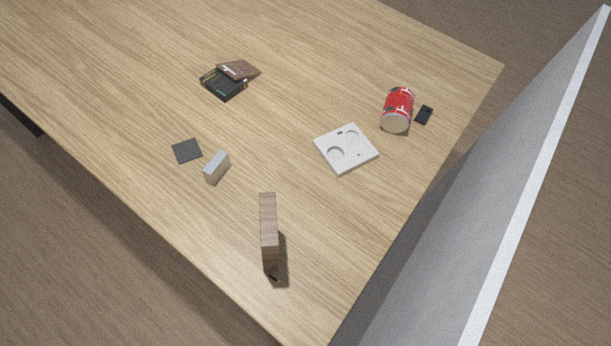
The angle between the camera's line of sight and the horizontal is 59°.
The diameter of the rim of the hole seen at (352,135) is 3.3 cm.
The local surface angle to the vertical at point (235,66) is 68°.
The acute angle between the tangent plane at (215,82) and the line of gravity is 90°.
